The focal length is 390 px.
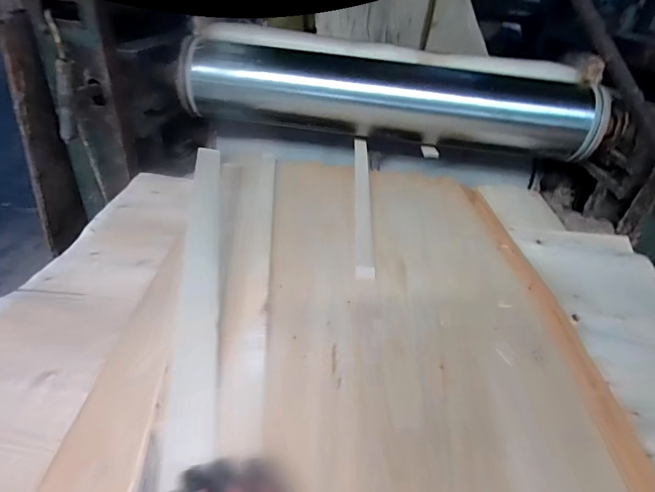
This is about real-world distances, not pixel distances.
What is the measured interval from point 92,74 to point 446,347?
99.4 cm

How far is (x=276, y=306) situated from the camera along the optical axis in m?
0.595

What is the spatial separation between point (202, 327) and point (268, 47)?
2.967ft

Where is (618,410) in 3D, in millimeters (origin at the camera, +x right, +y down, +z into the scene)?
(394, 223, 533)

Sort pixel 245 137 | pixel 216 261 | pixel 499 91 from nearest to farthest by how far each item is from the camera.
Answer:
pixel 216 261, pixel 499 91, pixel 245 137

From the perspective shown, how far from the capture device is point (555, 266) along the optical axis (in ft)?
2.840

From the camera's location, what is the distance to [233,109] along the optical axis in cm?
117.9

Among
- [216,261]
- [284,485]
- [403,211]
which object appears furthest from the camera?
[403,211]

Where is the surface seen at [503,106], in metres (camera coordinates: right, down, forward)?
(0.479, -0.377, 1.068)

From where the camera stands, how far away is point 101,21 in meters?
0.897

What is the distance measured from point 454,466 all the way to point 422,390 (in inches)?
3.60

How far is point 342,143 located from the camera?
1.375m

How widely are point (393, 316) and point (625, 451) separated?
32.2cm

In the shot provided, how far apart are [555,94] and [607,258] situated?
49.1 centimetres

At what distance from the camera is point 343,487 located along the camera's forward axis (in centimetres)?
40.7

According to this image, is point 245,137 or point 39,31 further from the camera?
point 245,137

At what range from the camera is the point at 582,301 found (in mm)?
789

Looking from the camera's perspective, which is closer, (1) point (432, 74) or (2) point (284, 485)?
(2) point (284, 485)

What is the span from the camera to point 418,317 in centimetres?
59.7

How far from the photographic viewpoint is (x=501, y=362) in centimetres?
54.2

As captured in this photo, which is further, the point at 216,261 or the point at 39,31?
the point at 39,31

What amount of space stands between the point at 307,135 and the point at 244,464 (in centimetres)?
114.8

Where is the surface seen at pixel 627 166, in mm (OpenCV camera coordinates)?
(818, -216, 1070)
